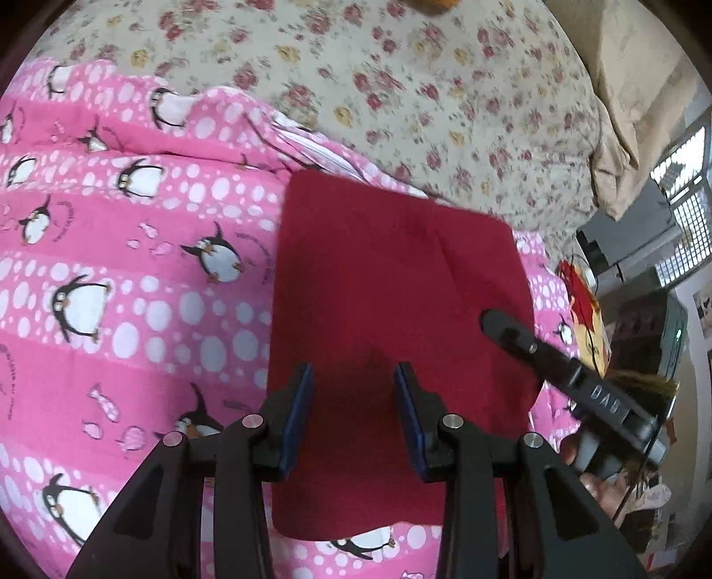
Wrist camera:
Camera-to-spot at pixel column 263, row 239 range in mm? Format: JSON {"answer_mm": 225}
How far apart are the spot at pixel column 263, row 239 and the spot at pixel column 159, row 241 in real space, point to point in mm? Format: JSON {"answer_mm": 91}
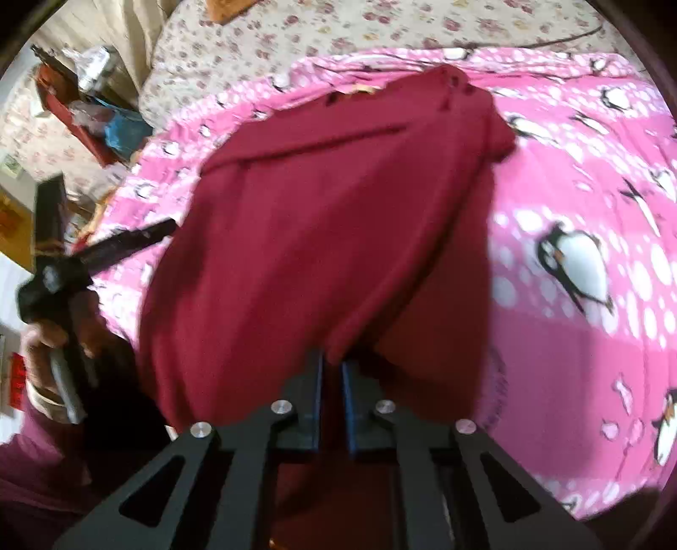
Camera-to-spot at pixel column 367, row 175 range in mm? Format: JSON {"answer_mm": 167}
How far apart are the spot at pixel column 415, row 423 and the spot at pixel column 367, row 175 in real space, point to point in mm? Format: JSON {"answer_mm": 155}
